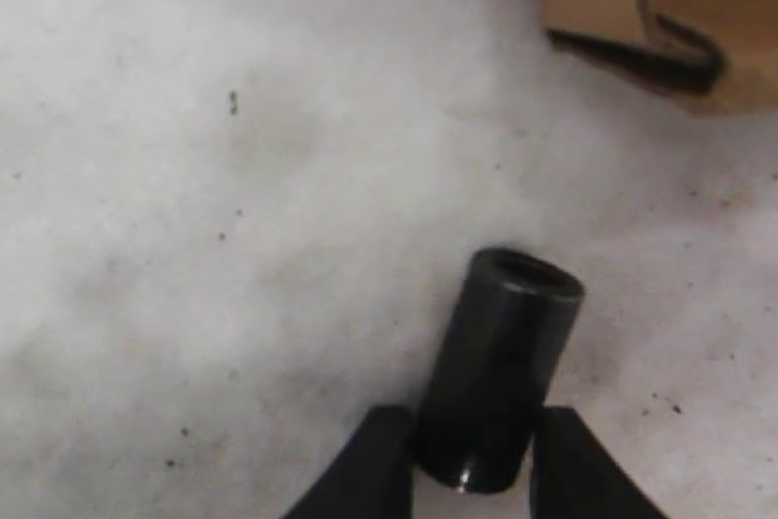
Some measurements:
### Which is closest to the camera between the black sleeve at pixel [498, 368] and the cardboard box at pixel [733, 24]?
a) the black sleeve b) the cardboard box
b)

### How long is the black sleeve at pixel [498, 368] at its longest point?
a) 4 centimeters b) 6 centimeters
a)

